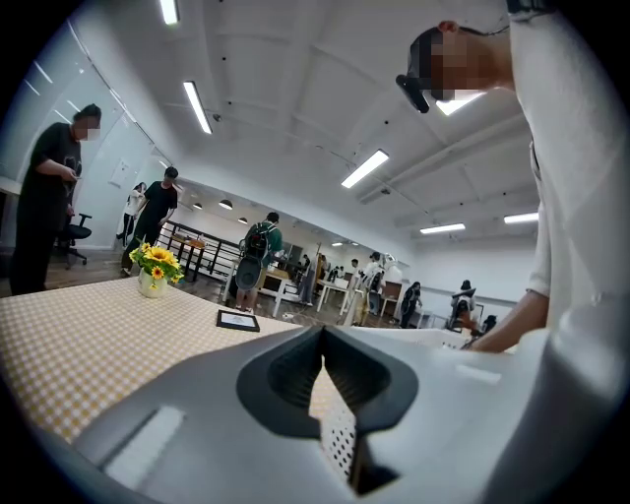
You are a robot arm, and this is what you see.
the spot at pixel (300, 322) depth (from camera) = 2.40 metres
the spot at pixel (412, 200) z distance from camera = 3.27 metres
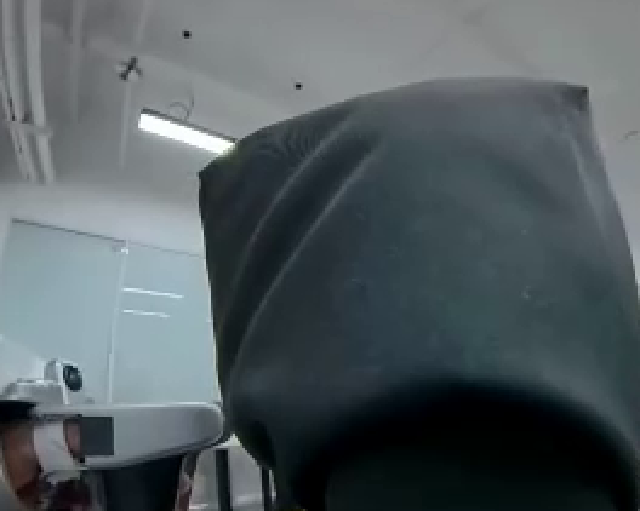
the spot at pixel (316, 90) depth (from camera) = 3.38 metres
the spot at pixel (396, 294) z distance from camera = 0.07 metres
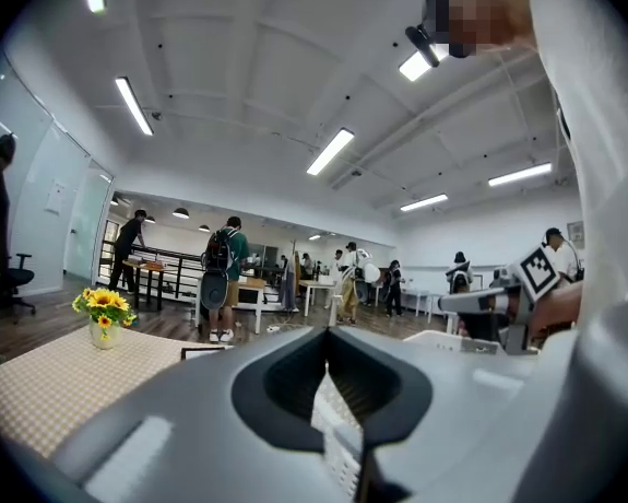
the spot at pixel (306, 120) depth (from camera) = 2.37 metres
the spot at pixel (221, 198) z distance from camera = 3.10 metres
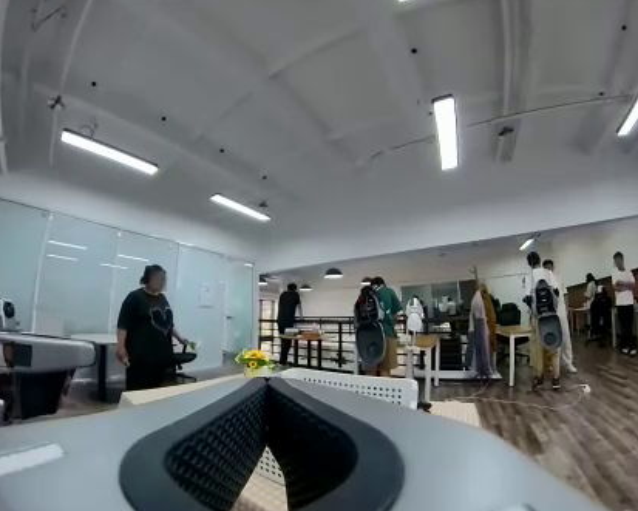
the spot at pixel (204, 354) depth (from camera) = 3.73 metres
the spot at pixel (360, 241) z distance from camera = 4.29 metres
